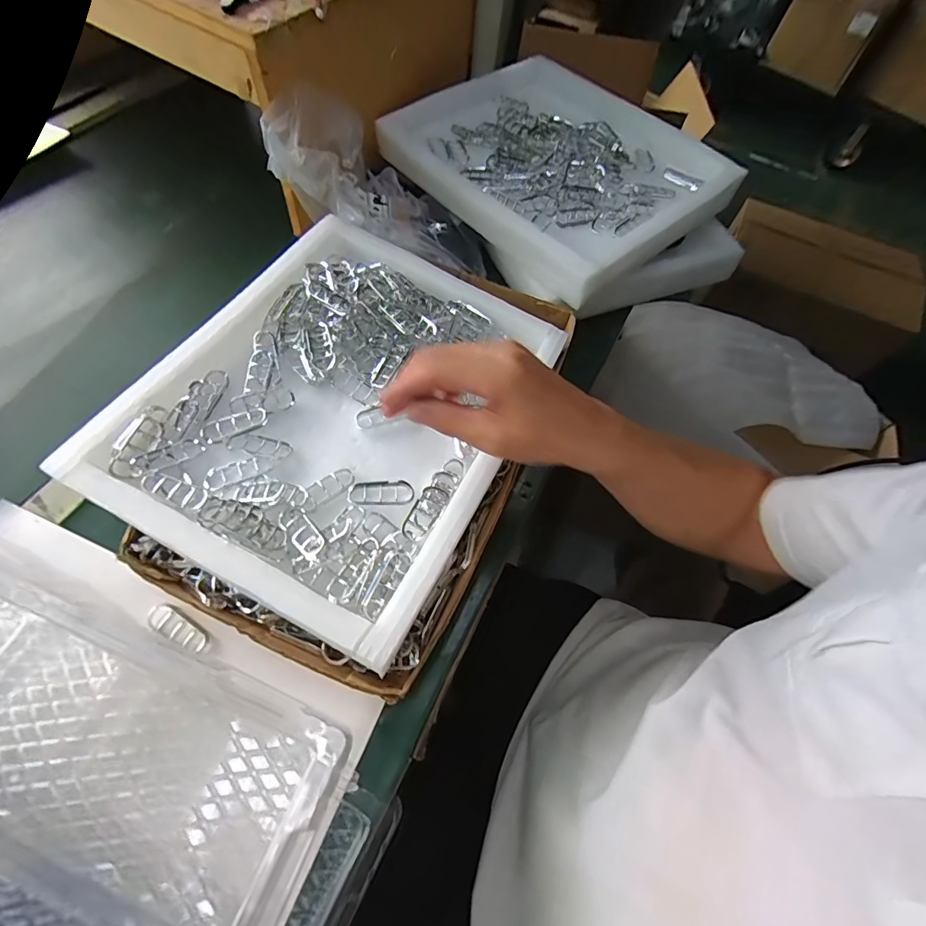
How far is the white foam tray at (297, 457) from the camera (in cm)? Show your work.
Edge pixels: (49, 456), (397, 654)
Actual size ≈ 34.8 cm
Size in pixels = √((397 - 49)² + (654 - 456)²) = 400 px
Focal length ≈ 460 px
Depth = focal length · actual size / size in pixels = 460 · 34.8 / 400 = 40.0 cm
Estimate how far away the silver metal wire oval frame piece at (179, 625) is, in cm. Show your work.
Edge pixels: (150, 610), (209, 646)
Actual size ≈ 5.4 cm
Size in pixels = √((209 - 150)² + (646 - 610)²) = 69 px
Depth = focal length · actual size / size in pixels = 460 · 5.4 / 69 = 36.0 cm
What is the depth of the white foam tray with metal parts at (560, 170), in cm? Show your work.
Edge pixels: (407, 105), (722, 279)
Actual size ≈ 44.8 cm
Size in pixels = √((722 - 407)² + (279 - 105)²) = 360 px
Depth = focal length · actual size / size in pixels = 460 · 44.8 / 360 = 57.2 cm
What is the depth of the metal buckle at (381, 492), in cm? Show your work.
Edge pixels: (348, 494), (414, 492)
Actual size ≈ 5.3 cm
Size in pixels = √((414 - 348)² + (494 - 492)²) = 66 px
Depth = focal length · actual size / size in pixels = 460 · 5.3 / 66 = 36.9 cm
